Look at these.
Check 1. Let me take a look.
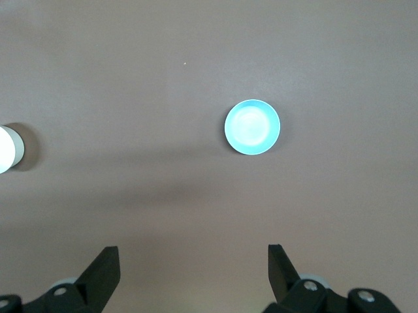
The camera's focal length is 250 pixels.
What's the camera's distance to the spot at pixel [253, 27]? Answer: Approximately 54.9 cm.
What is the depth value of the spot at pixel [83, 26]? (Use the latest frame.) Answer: Approximately 55.8 cm.
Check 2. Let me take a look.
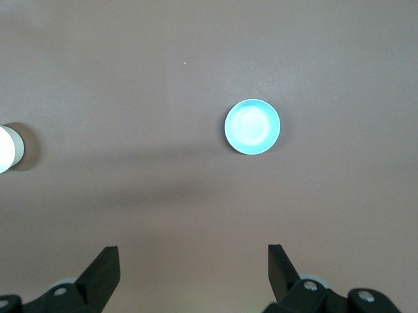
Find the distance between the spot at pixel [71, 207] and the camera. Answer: Approximately 62.8 cm.
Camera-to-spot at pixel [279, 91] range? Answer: Approximately 57.1 cm.
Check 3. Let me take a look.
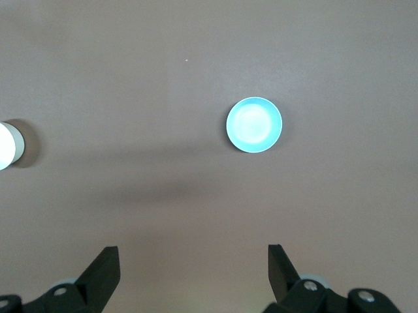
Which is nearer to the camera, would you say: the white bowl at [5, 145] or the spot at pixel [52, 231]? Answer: The white bowl at [5, 145].
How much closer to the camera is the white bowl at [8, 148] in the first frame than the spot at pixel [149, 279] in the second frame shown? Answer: 10.4 cm.
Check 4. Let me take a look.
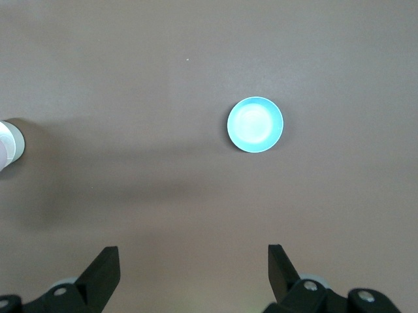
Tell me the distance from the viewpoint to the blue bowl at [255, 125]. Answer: Approximately 57.4 cm.
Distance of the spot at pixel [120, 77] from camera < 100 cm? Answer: Yes.
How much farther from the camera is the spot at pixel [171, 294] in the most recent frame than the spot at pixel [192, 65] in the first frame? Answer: 9.4 cm.
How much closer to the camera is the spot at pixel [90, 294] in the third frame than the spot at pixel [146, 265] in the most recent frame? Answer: 53.1 cm.
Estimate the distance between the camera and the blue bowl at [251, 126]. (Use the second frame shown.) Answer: Approximately 57.8 cm.
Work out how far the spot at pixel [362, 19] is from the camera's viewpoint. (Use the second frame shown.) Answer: Approximately 54.0 cm.
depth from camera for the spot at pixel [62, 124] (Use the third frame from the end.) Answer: Approximately 59.5 cm.
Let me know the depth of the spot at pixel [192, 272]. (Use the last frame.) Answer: Approximately 64.7 cm.
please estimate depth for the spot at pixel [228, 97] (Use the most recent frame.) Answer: Approximately 57.2 cm.
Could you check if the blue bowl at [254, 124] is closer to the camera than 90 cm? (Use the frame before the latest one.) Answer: Yes.
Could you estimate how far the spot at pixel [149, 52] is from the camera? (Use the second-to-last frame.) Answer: Approximately 56.0 cm.
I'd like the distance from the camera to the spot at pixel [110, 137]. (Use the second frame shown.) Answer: Approximately 59.7 cm.
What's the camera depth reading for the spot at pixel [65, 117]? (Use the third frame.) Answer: Approximately 59.0 cm.
